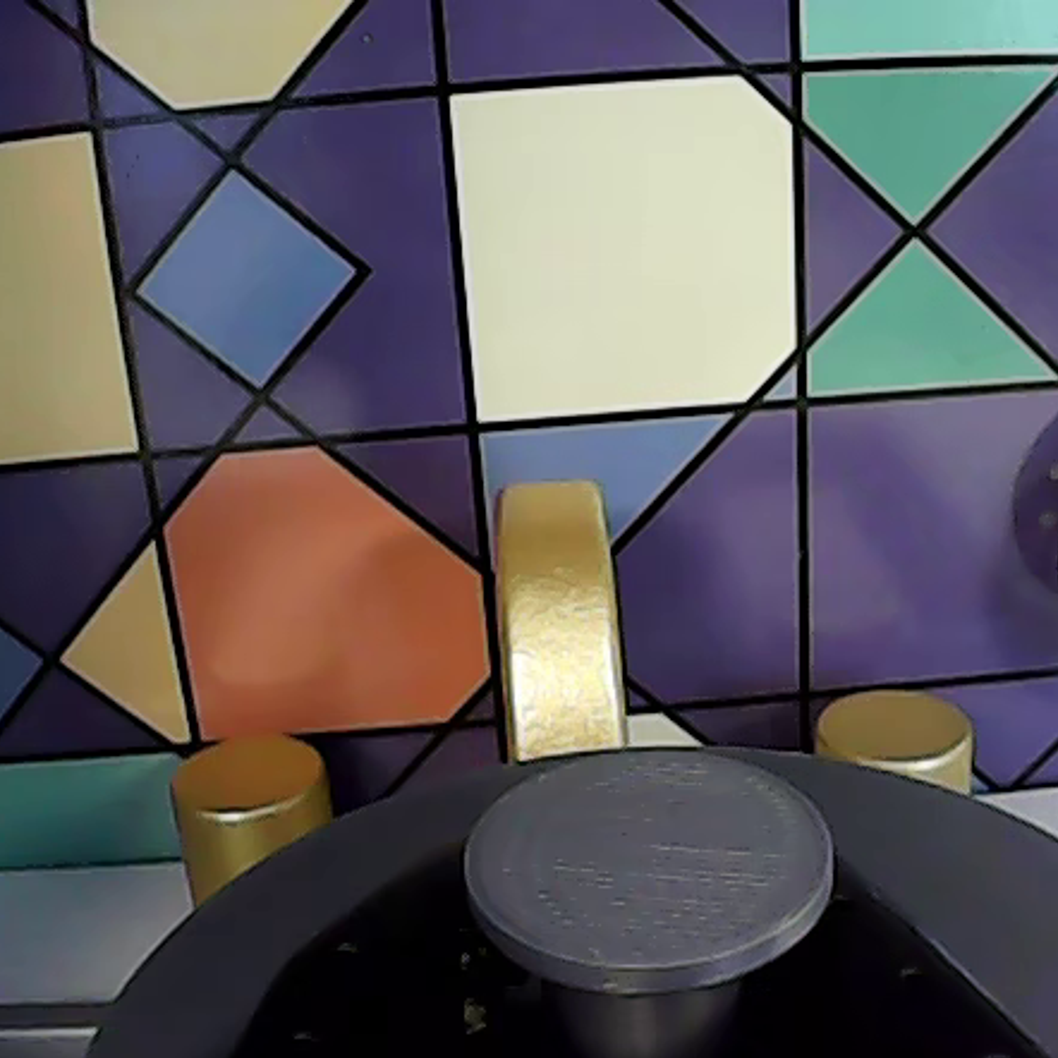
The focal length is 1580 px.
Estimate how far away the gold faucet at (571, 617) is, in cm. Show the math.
True span ≈ 1.8 cm
Edges: (498, 624), (617, 614)
Apparent span = √((617 − 498)² + (624 − 614)²) = 119 px
Depth = focal length × true span / apparent span = 1580 × 1.8 / 119 = 23.9 cm
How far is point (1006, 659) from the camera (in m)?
0.320
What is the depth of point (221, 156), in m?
0.264
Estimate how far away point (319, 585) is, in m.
0.298
